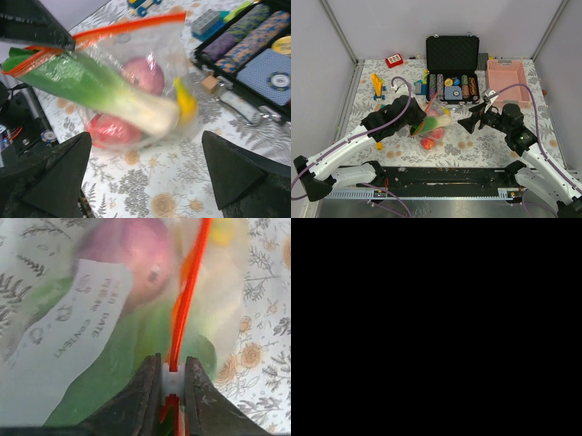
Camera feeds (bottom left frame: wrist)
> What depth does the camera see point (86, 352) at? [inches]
About 6.2 inches.
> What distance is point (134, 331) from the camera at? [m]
About 0.160 meters.
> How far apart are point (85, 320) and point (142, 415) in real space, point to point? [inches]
About 3.2 inches.
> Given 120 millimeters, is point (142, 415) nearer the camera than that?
Yes.
